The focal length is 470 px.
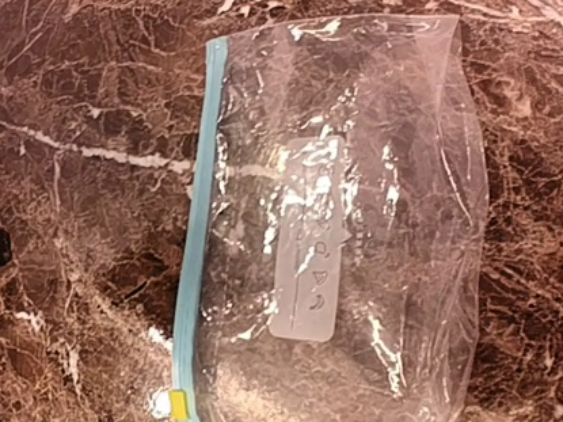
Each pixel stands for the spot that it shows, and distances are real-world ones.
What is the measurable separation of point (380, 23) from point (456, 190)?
86 millimetres

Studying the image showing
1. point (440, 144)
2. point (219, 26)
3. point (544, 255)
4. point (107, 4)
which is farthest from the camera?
point (107, 4)

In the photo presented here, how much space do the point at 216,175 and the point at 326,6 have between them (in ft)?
0.332

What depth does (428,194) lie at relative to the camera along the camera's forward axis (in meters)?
0.186

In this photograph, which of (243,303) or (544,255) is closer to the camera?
(544,255)

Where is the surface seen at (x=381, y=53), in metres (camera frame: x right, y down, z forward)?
(0.047, -0.071, 0.203)

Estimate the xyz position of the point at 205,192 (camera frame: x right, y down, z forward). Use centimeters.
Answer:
(-3.7, -0.9, 22.3)

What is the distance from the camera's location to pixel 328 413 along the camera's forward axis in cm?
18.4

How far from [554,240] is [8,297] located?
1.016 feet

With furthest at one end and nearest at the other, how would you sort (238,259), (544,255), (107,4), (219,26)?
(107,4), (219,26), (238,259), (544,255)

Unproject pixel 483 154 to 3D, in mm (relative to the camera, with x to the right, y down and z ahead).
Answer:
(84, -23, 180)

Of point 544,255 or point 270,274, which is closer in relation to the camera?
point 544,255

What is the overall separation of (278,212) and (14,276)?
7.39 inches

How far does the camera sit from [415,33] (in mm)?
198

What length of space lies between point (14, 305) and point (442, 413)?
0.847 feet

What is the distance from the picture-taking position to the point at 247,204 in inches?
8.46

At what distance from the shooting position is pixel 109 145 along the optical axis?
0.253 metres

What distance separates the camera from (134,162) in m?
0.243

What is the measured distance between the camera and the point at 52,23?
0.296 m

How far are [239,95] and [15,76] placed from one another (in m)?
0.201

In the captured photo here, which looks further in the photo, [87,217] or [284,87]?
[87,217]

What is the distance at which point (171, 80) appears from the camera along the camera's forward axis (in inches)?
9.60

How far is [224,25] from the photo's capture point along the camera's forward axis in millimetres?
237
